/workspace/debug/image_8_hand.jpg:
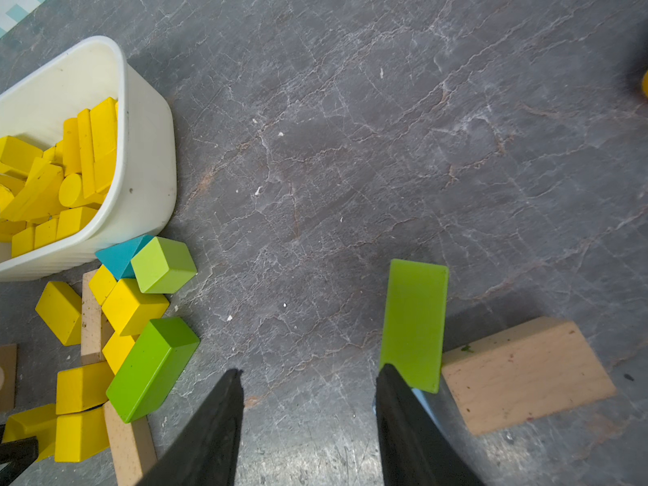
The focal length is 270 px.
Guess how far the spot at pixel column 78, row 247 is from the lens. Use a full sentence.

The scene depth at the spot at pixel column 78, row 247 is 7.6 in.

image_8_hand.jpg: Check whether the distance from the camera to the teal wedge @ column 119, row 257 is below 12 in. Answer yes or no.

Yes.

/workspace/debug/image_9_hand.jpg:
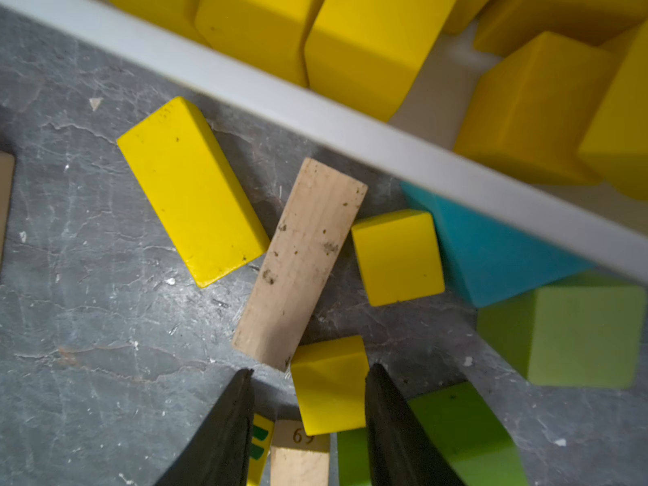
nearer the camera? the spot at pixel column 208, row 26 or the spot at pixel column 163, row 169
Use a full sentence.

Checking the spot at pixel column 208, row 26 against the spot at pixel column 163, row 169, the one with less depth is the spot at pixel column 208, row 26.

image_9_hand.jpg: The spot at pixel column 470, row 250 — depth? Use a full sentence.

The spot at pixel column 470, row 250 appears at a camera distance of 3.3 in.

